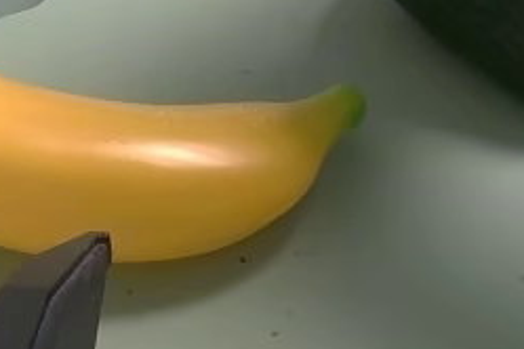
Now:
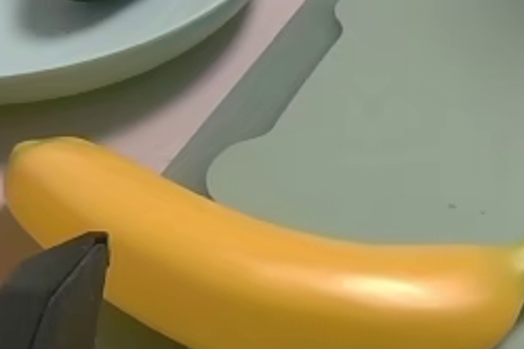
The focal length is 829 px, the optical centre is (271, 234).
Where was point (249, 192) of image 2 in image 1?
[21, 67]
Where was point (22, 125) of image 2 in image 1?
out of view
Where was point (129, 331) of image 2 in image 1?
out of view
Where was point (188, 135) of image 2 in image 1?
out of view
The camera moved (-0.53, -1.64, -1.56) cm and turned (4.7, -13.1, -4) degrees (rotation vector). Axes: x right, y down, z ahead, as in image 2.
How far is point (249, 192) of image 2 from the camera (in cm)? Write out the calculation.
Same point in image 1: (21, 67)
Lens distortion: small
With the camera's turn undone = (21, 67) rotated by (-4.7, 13.1, 4) degrees = (229, 132)
Parallax in y = 132 - 192 = -60 px
Pixels from centre = 132 - 234 = -102 px
Depth = (focal length × move down - pixels from centre × move ahead) / parallax = (829 × (-1.64) - (-102) × (-1.56)) / (-60) = (-1359.56 - 159.12) / (-60) = -1518.68 / (-60) = 25.3 cm
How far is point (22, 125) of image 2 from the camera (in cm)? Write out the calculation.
Same point in image 1: out of view, so can't triangulate
Estimated depth ≈ 28.0 cm
